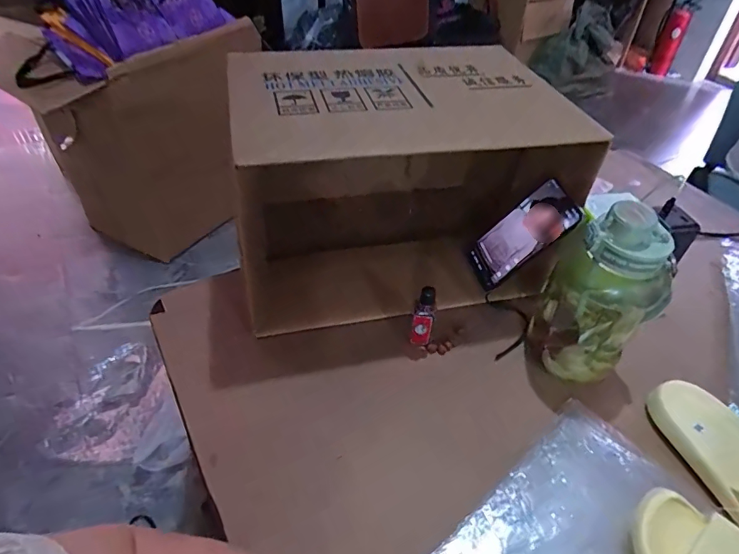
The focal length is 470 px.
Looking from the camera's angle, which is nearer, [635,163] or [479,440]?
[479,440]

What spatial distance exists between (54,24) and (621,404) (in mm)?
1895

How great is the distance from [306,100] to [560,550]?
502mm

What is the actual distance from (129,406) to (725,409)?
1.327 metres

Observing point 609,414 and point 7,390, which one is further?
point 7,390

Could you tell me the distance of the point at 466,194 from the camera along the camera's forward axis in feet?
2.404

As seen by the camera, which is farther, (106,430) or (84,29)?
(84,29)

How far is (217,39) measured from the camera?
4.945 ft

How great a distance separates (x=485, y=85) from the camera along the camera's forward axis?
56.8cm

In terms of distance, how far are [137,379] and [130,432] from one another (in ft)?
0.642

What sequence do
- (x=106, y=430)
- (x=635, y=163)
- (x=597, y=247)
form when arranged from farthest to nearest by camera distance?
(x=106, y=430) > (x=635, y=163) > (x=597, y=247)

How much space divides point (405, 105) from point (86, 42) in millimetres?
1627

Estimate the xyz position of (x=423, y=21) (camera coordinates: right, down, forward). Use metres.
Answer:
(0.193, -0.917, 1.675)

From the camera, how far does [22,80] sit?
1242 millimetres

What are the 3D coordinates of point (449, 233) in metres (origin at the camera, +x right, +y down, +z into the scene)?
(0.122, -0.066, 0.713)

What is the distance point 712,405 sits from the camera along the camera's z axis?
0.516 m

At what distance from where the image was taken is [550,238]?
578 millimetres

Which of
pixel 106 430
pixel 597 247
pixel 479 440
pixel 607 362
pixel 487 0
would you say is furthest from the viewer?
pixel 487 0

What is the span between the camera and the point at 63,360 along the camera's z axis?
56.19 inches

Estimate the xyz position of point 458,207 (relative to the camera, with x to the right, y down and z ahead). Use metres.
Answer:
(0.140, -0.108, 0.729)

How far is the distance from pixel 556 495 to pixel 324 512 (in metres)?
0.285

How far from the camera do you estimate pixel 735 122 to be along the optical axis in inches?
50.10

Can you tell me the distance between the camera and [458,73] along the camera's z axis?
58.9cm
